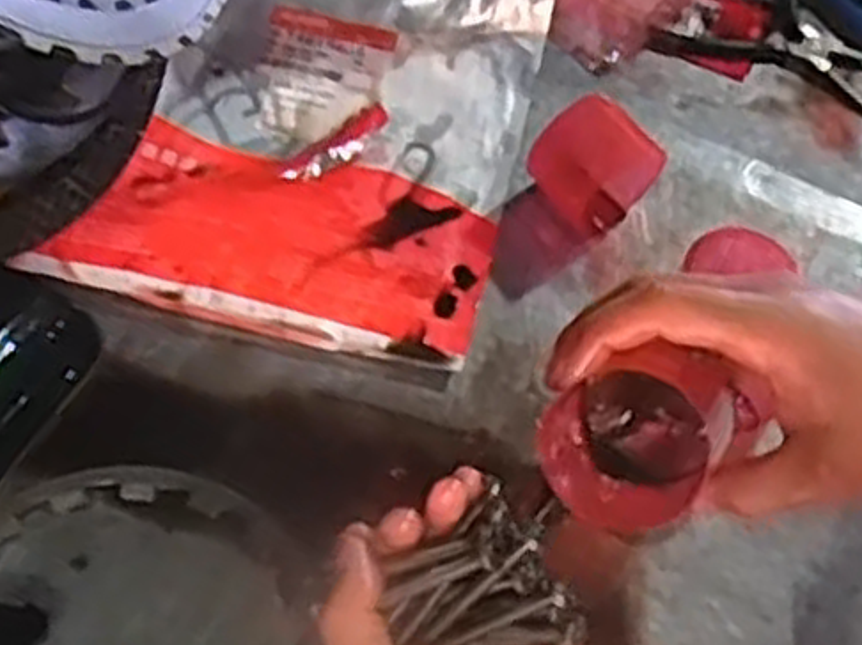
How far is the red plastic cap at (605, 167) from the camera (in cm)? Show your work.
Opposite edges: (636, 122), (552, 213)
Real span ~ 7.1 cm
Apparent span = sqrt((636 - 552)**2 + (213 - 122)**2) = 124 px
Focal length ~ 1220 px
Depth = focal length * real span / apparent span = 1220 * 7.1 / 124 = 69.9 cm
